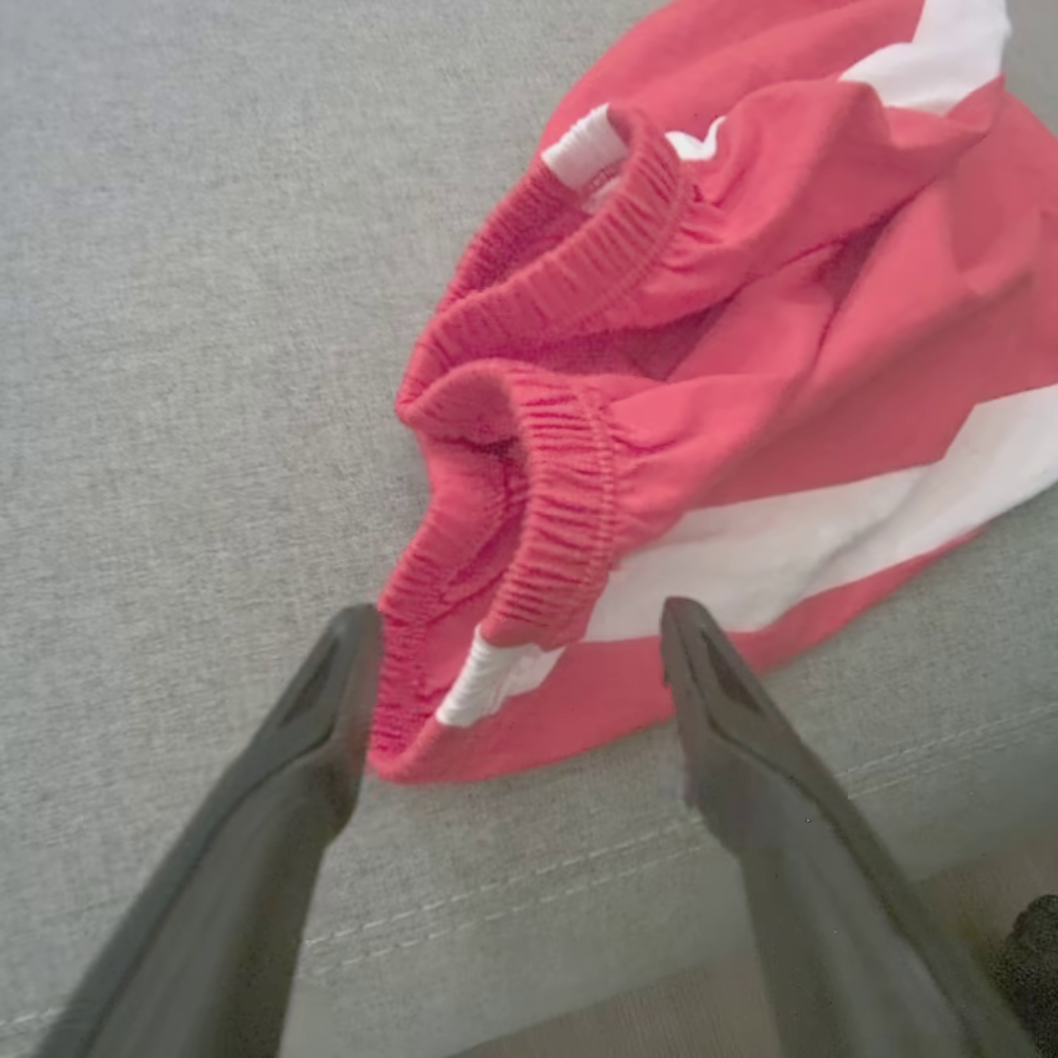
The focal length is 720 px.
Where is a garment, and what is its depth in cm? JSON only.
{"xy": [795, 332], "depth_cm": 15.7}
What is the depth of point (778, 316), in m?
0.165
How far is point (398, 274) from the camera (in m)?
0.201
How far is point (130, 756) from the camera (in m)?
0.152
